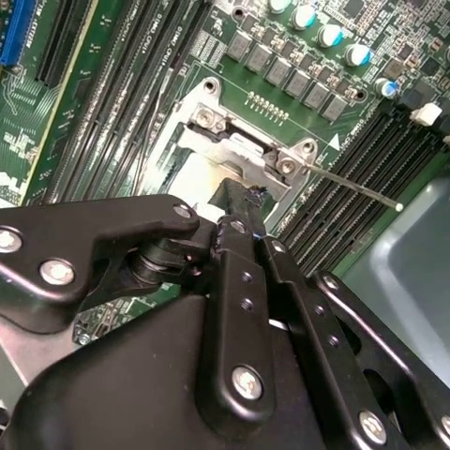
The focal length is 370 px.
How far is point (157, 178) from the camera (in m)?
0.192
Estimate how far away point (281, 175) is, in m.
0.184
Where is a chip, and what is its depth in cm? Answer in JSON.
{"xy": [261, 53], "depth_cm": 15.8}
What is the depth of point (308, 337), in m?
0.085
